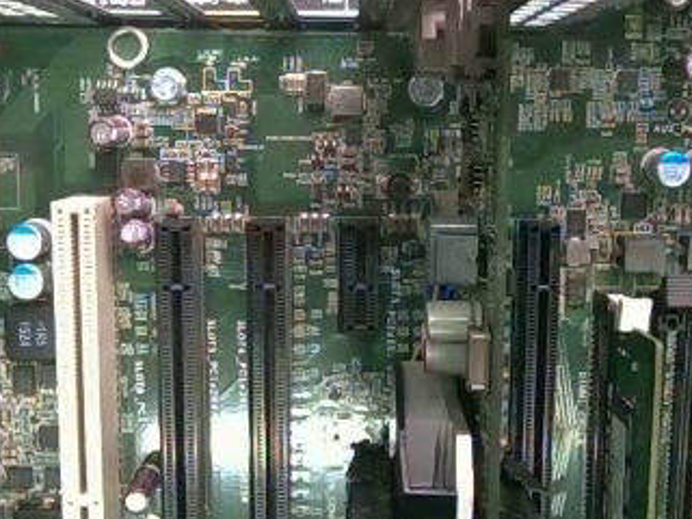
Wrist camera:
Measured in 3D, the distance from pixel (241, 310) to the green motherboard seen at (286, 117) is 4.6 centimeters.
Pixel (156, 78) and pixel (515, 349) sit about 10.3 centimeters from each other.
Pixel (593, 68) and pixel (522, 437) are 8.8 centimeters apart.
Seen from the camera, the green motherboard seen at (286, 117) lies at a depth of 19.4 centimeters.
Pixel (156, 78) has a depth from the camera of 19.1 centimeters.
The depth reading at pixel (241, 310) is 20.1 centimeters.
